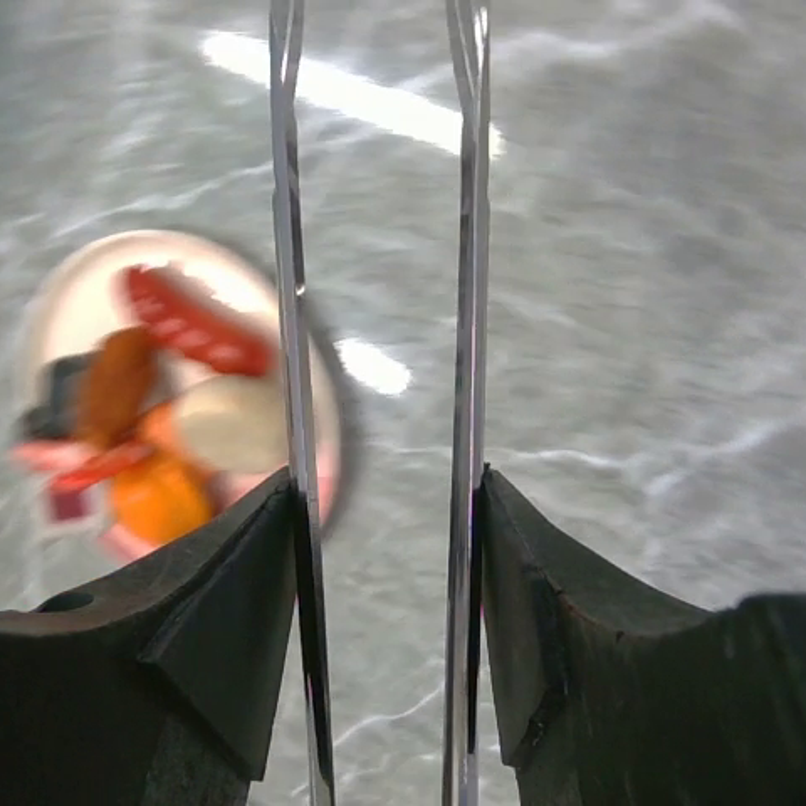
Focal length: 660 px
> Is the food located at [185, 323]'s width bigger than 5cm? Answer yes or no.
no
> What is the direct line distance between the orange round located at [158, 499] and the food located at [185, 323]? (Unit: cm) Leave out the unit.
9.6
